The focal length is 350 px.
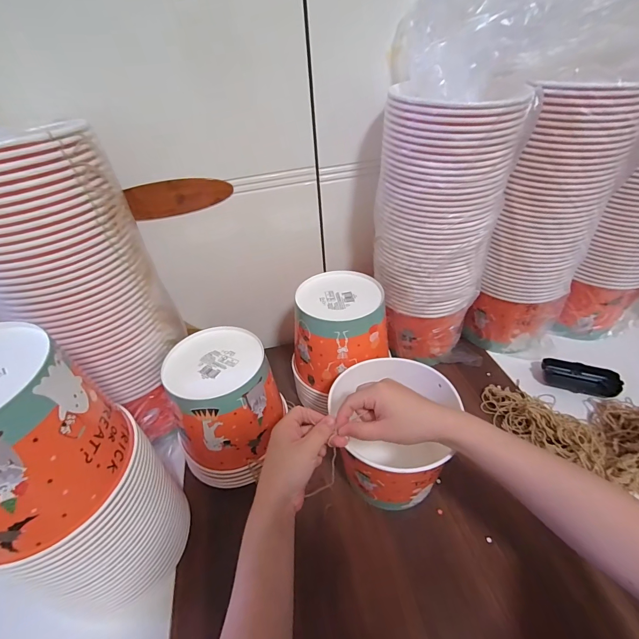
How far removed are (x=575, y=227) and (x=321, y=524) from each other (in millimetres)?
534

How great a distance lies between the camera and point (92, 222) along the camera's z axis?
36.5 cm

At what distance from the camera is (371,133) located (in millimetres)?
529

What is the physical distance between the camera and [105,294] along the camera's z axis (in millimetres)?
405

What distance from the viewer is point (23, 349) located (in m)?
0.28

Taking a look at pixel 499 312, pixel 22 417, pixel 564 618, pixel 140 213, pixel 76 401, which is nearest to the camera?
pixel 22 417

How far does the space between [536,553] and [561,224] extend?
42.3 centimetres

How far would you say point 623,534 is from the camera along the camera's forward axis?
27.5 centimetres

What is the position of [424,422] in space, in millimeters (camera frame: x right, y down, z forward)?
(104, 103, 346)

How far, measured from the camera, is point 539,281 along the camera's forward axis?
54.9 cm

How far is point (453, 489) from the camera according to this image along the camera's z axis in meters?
0.48

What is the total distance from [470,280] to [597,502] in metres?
0.33

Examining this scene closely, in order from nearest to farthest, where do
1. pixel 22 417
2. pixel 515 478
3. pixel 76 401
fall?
pixel 22 417 < pixel 76 401 < pixel 515 478

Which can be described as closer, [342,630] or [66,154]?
[66,154]

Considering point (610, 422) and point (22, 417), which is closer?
point (22, 417)

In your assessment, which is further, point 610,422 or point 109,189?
point 610,422

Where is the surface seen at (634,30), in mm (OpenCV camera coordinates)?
(356, -325, 393)

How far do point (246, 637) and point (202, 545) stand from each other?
179 mm

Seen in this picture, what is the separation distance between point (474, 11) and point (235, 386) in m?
0.54

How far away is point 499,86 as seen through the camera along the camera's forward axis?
1.455 feet

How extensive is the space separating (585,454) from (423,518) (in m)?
0.25

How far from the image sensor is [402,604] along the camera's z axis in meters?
0.39

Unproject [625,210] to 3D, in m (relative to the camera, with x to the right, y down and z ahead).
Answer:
(0.456, -0.163, 0.519)
